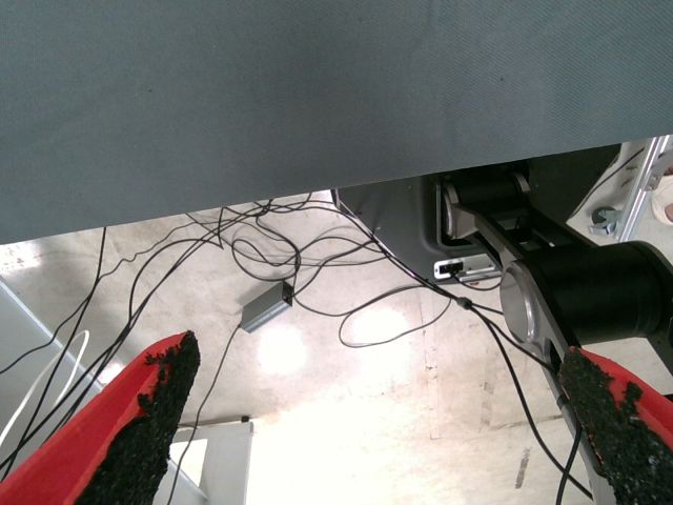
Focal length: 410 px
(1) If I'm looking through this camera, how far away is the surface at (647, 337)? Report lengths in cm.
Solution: 50.3 centimetres
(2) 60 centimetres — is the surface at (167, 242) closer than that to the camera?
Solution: No
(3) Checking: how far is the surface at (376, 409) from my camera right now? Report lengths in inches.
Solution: 72.1 inches
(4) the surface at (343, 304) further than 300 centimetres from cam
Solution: No
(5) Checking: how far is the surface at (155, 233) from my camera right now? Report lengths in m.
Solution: 1.182 metres
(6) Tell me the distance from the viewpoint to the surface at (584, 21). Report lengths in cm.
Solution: 17.2 centimetres
